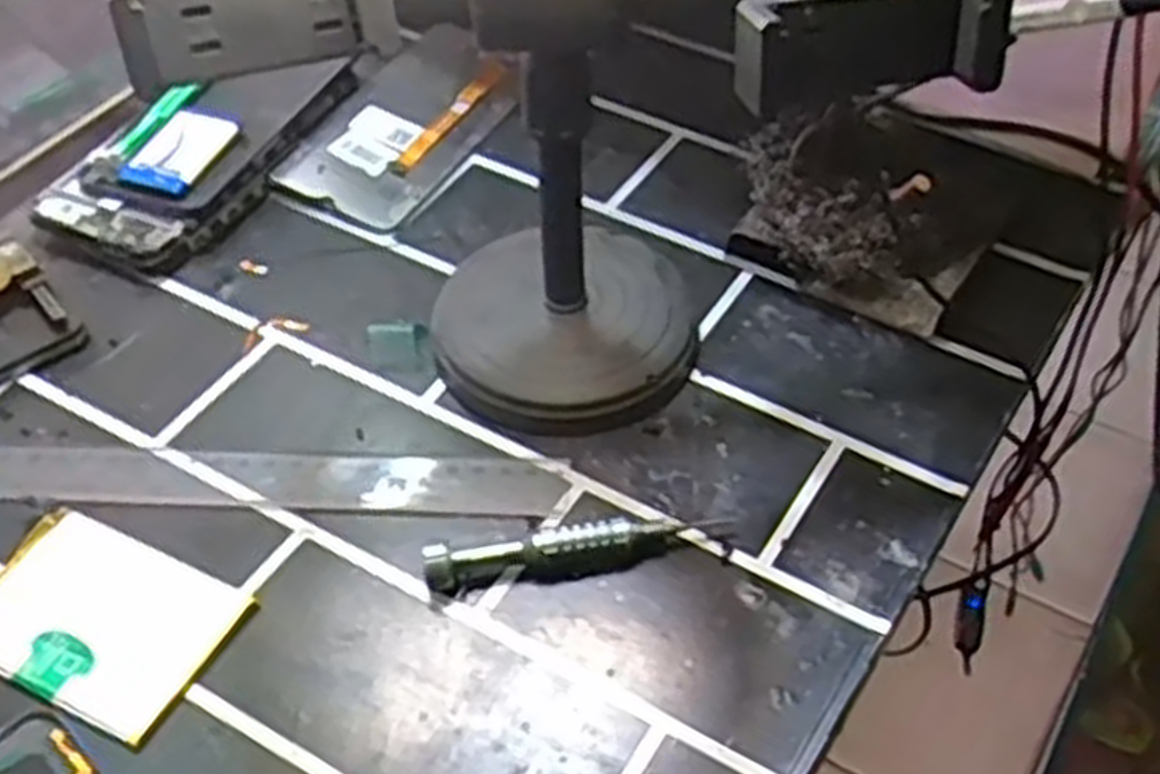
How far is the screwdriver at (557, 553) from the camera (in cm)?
43.0
